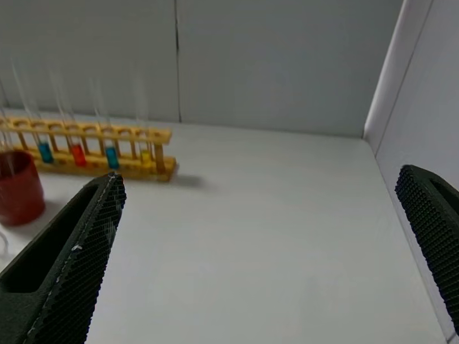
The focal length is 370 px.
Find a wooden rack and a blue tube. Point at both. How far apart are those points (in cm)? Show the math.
Wooden rack: at (155, 169), depth: about 65.1 cm
Blue tube: at (45, 150), depth: about 63.4 cm
Offset in the image plane: about 19.0 cm
Depth offset = 65.1 - 63.4 = 1.7 cm
Total distance = sqrt(offset in the image plane^2 + depth offset^2) = sqrt(19.0^2 + 1.7^2) = 19.1 cm
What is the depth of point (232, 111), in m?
0.79
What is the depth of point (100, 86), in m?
0.78
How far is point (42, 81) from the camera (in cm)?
78.0
